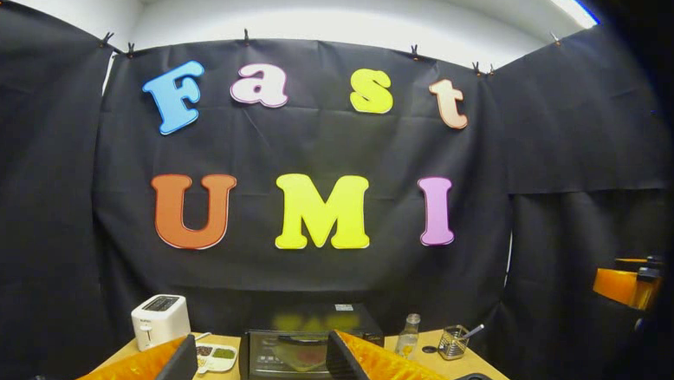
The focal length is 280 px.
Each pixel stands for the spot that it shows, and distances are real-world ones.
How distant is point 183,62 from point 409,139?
988 mm

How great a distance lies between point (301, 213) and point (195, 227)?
37.4 cm

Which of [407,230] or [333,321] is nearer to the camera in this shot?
[333,321]

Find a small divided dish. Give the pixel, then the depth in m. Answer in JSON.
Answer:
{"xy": [216, 355], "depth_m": 0.577}

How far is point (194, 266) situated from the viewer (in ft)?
2.641

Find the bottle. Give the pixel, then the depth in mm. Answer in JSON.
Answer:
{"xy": [407, 336], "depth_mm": 622}

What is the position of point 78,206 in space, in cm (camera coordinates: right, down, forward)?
(-83.3, 3.3, 61.2)

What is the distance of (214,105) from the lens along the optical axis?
3.047 feet

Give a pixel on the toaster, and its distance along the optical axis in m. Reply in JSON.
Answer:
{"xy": [159, 320], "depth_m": 0.523}

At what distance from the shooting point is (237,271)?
84.8 cm

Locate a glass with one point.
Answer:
(452,342)

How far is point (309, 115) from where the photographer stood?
1.036 meters

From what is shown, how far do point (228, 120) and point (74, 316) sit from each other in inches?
38.63

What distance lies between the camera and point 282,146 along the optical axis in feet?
3.236

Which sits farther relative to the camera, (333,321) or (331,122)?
(331,122)

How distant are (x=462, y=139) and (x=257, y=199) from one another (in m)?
0.899

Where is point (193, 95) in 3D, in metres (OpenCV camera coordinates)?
(-0.521, -0.431, 0.908)

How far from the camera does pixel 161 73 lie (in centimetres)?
88.0

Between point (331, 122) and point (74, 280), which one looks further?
point (331, 122)

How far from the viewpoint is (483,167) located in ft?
3.647

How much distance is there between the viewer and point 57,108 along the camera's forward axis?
1.692 ft

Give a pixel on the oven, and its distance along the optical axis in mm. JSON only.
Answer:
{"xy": [287, 355], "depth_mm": 504}
